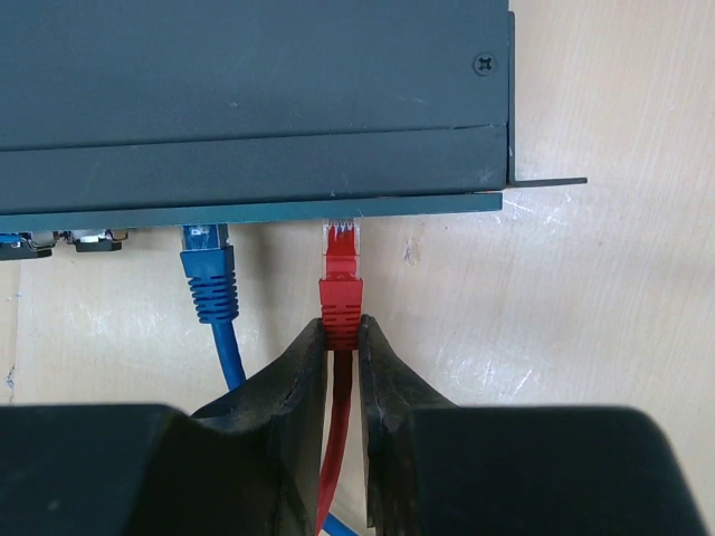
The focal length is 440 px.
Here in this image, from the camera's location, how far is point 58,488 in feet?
0.100

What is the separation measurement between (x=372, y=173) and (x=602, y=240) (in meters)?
0.096

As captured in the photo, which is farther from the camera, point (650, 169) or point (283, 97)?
point (650, 169)

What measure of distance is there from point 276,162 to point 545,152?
0.312 ft

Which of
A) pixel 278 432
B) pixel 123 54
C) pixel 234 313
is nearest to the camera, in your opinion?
pixel 278 432

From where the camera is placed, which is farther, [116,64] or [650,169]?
[650,169]

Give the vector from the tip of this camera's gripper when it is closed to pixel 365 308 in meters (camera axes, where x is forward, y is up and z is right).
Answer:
(0.013, 0.005, 0.007)

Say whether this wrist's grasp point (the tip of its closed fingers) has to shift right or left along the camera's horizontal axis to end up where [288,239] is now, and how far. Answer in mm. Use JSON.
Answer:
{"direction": "left", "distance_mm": 20}

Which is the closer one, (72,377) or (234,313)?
(234,313)

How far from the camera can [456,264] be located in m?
0.159

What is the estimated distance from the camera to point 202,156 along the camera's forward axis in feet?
0.365

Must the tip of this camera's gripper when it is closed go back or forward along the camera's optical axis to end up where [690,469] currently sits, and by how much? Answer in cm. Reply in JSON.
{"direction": "forward", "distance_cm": 2.4}

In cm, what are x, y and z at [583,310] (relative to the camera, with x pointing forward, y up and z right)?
(16.2, -1.5, 8.3)

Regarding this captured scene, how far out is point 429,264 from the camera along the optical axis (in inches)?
6.26

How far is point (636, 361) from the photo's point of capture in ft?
0.542

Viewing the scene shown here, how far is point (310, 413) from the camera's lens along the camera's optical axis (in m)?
0.091

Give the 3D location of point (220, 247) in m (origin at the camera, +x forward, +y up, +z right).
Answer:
(0.128, 0.007, -0.040)

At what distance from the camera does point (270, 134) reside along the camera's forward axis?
11.1cm

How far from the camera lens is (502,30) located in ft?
0.347

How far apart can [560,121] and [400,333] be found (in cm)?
9.3

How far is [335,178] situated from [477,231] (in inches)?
2.61

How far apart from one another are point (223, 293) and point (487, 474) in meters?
0.112

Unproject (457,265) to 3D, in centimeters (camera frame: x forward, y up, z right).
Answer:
(15.9, 0.2, 3.5)

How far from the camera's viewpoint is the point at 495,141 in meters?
0.110

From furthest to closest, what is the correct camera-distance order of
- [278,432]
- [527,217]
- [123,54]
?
[527,217] > [123,54] > [278,432]

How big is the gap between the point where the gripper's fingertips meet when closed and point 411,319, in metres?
0.028
